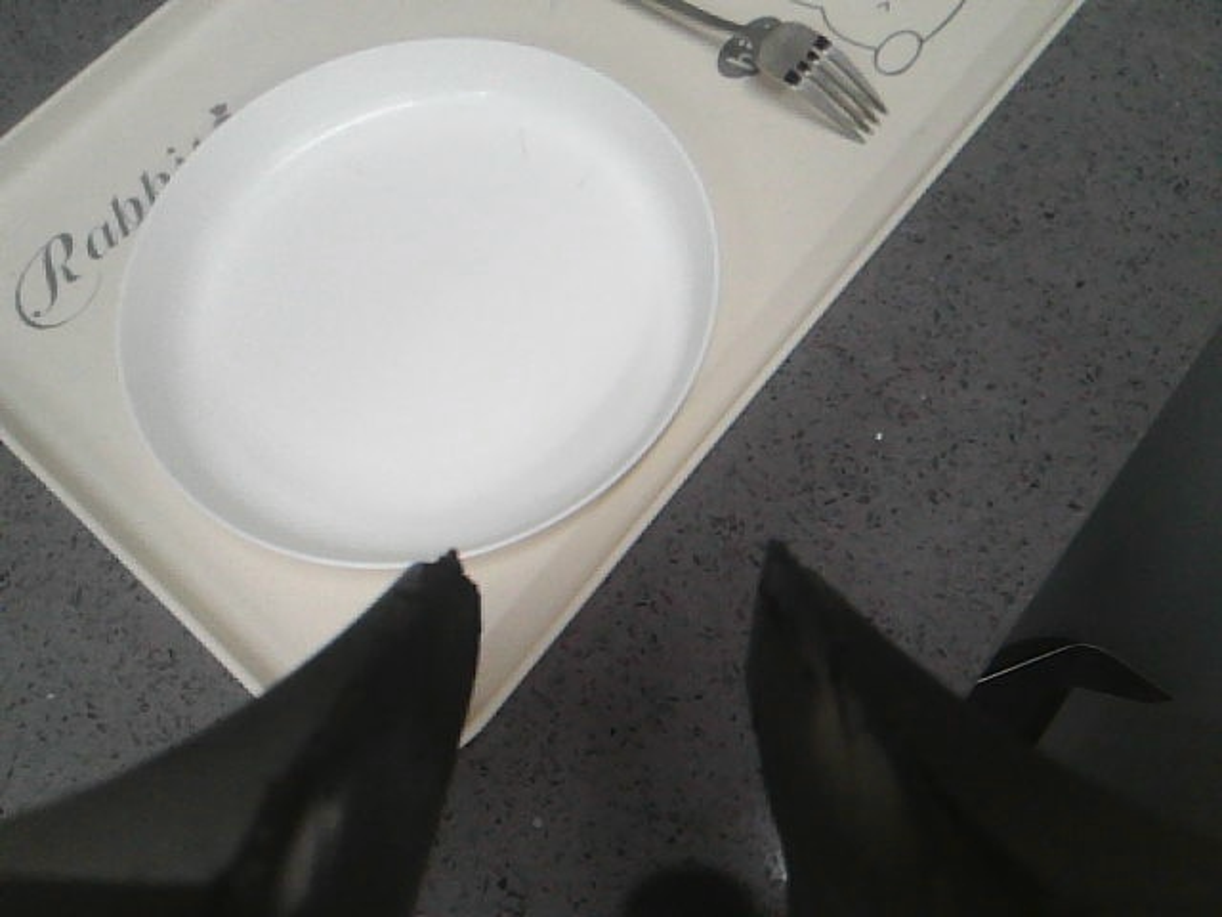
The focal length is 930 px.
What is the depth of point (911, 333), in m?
0.288
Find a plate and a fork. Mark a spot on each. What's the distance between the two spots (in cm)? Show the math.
Plate: at (417, 306), depth ≈ 30.3 cm
Fork: at (791, 56), depth ≈ 32.3 cm
Gap across the image ≈ 15.3 cm
Depth gap = 32.3 - 30.3 = 2.0 cm
Distance = sqrt(gap across the image^2 + depth gap^2) = sqrt(15.3^2 + 2.0^2) = 15.4 cm
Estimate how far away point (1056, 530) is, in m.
0.261
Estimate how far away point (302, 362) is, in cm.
29.8
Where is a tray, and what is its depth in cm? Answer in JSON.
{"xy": [808, 201], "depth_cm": 30.8}
